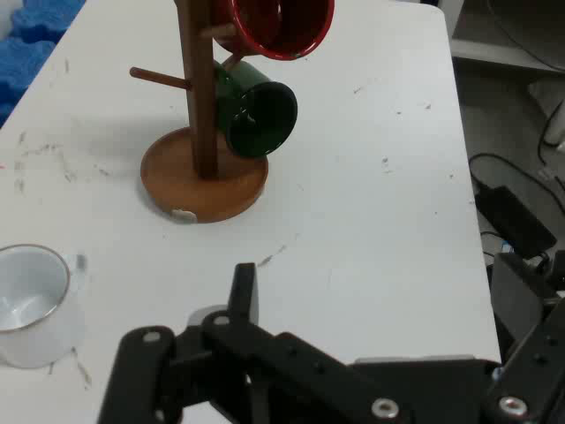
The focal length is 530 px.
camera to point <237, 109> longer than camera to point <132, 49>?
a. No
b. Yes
a
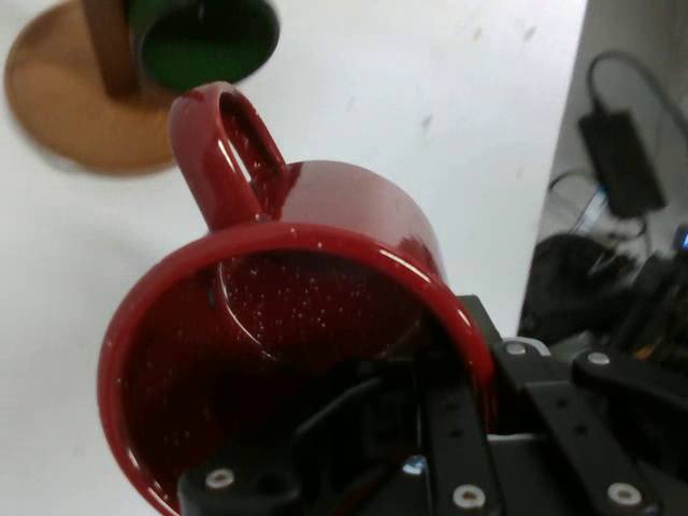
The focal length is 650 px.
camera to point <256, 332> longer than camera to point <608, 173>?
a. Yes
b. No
b
